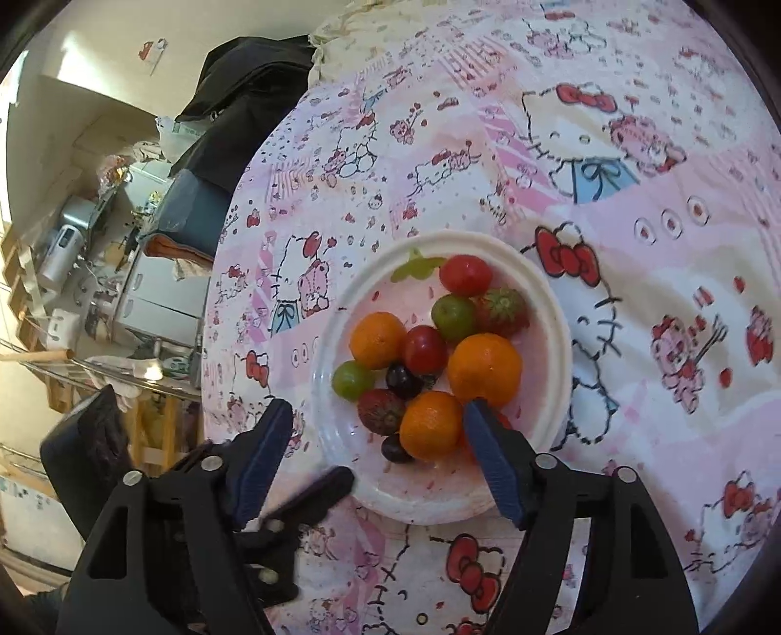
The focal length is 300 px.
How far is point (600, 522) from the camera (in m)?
0.053
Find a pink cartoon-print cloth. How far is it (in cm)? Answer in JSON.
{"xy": [524, 159], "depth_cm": 17.7}
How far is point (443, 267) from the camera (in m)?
0.193
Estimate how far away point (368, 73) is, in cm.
47.5
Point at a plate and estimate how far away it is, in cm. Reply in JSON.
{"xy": [448, 490], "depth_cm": 16.1}
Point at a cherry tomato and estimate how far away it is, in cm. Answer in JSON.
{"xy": [464, 276], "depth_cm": 18.1}
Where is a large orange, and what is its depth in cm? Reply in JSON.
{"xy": [483, 367], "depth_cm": 14.9}
